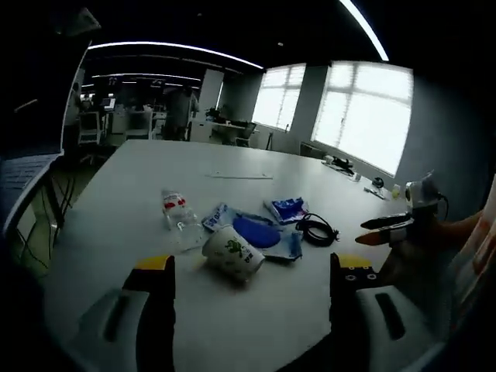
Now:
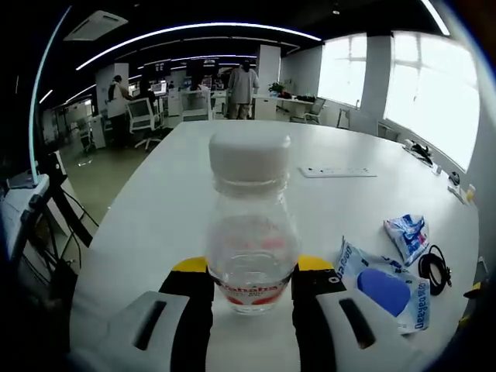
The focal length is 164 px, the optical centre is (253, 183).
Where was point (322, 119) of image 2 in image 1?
[253, 143]
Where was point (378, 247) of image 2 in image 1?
[255, 213]
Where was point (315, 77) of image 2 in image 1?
[251, 104]
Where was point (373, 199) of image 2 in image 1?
[261, 190]
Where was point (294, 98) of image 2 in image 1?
[228, 123]
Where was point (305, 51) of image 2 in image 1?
[246, 79]
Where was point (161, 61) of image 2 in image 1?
[115, 75]
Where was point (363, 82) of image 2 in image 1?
[295, 108]
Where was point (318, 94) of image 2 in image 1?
[252, 120]
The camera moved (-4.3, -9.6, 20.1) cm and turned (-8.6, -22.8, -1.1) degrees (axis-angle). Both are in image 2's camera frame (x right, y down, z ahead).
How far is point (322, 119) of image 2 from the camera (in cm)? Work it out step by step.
Same point in image 1: (253, 143)
Lens distortion: too large to triangulate
Depth by eye ≈ 345.0 cm
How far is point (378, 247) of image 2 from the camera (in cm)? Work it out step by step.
Same point in image 1: (255, 213)
Lens distortion: too large to triangulate
Depth by eye ≈ 20.7 cm
